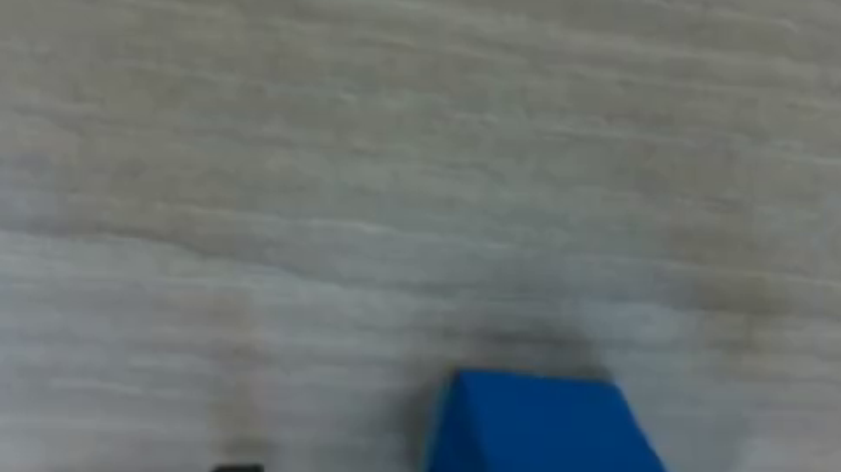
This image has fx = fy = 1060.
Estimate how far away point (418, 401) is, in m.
0.157
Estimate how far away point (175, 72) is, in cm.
13.2
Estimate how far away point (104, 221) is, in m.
0.140
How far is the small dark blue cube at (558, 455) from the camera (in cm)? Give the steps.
True size ≈ 3.2 cm
Opposite edges: (430, 455), (656, 455)
Size in pixels = 656 - 430 = 226 px
Distance from the camera = focal length * true size / size in pixels = 1060 * 3.2 / 226 = 15.0 cm
